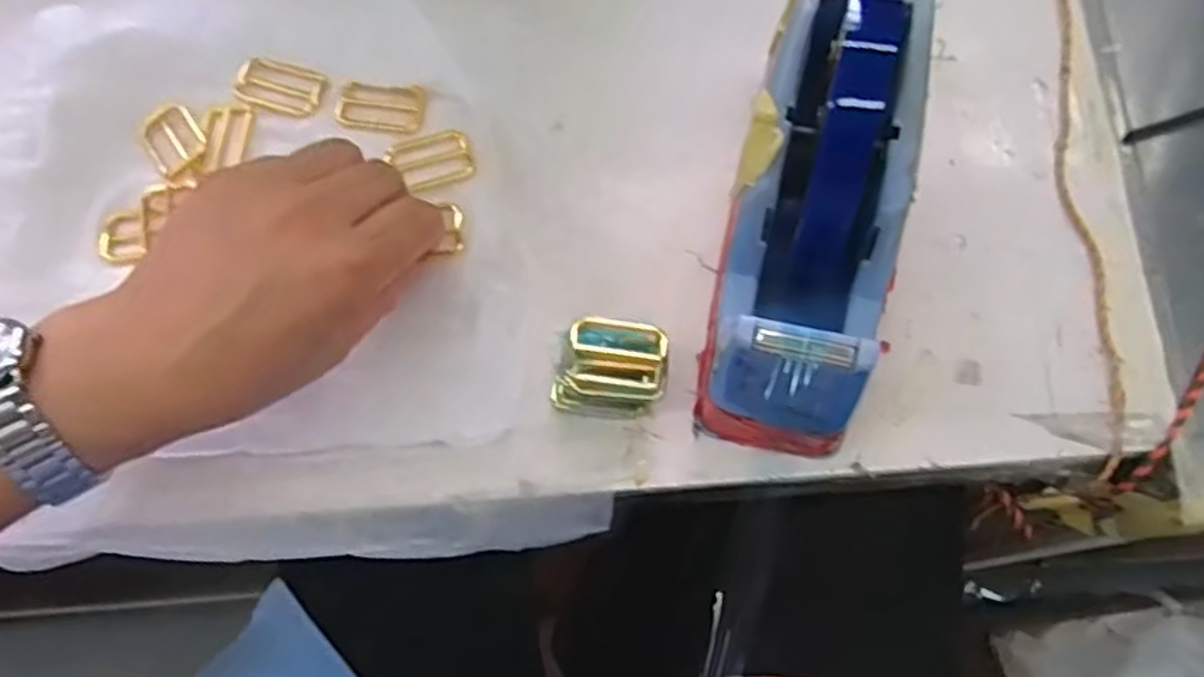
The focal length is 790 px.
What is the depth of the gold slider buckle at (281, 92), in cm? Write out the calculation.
Opposite edges: (236, 78), (322, 100)
Real size ≈ 4.8 cm
Size in pixels = √((322 − 236)² + (100 − 78)²) = 89 px
Distance from the camera = focal length × real size ÷ size in pixels = 790 × 4.8 ÷ 89 = 42.6 cm
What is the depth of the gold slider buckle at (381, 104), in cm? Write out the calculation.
Opposite edges: (335, 103), (426, 110)
Real size ≈ 4.9 cm
Size in pixels = √((426 − 335)² + (110 − 103)²) = 91 px
Distance from the camera = focal length × real size ÷ size in pixels = 790 × 4.9 ÷ 91 = 42.5 cm
